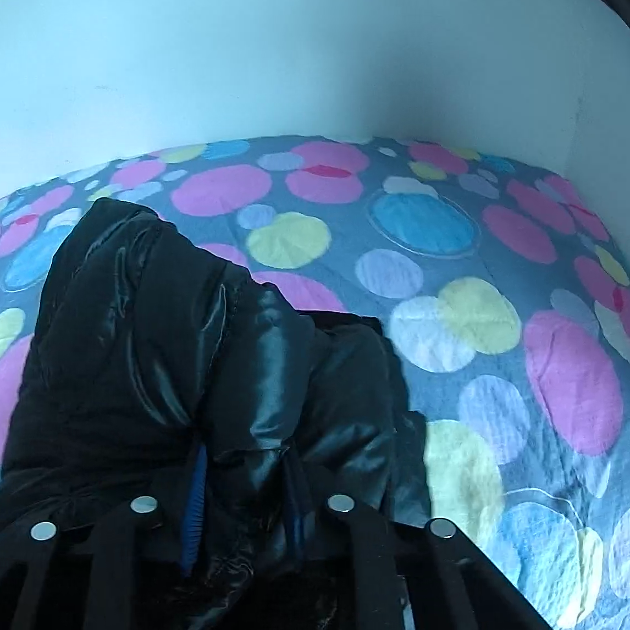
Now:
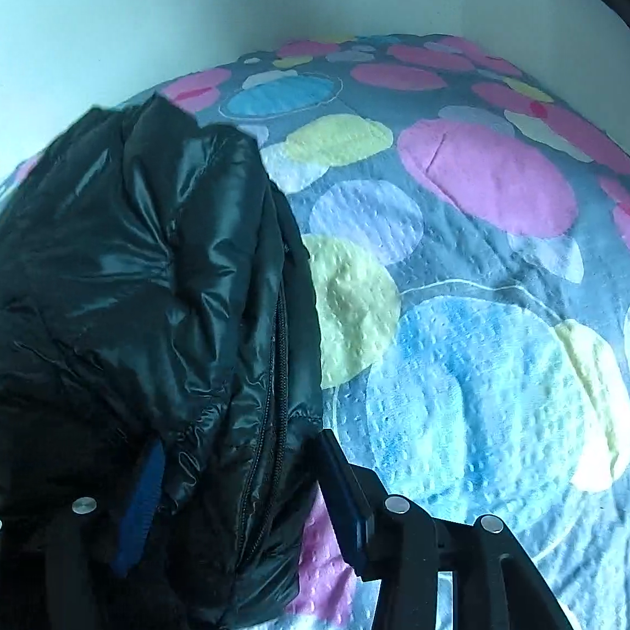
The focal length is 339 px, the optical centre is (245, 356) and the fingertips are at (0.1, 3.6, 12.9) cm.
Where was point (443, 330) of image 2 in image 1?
[523, 528]
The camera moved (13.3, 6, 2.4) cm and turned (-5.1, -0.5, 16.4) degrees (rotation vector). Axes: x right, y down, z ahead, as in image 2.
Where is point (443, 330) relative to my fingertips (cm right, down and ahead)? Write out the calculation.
Match in image 1: (523, 528)
Lens distortion: too large to triangulate
Depth by eye ≈ 13.9 cm
Right of the camera ≈ 9.3 cm
Down from the camera ≈ -1.2 cm
Offset = (right, down, depth) - fingertips = (9.3, -1.2, 13.9) - (0.1, 3.6, 12.9) = (9.2, -4.8, 1.0) cm
Between the fingers? no
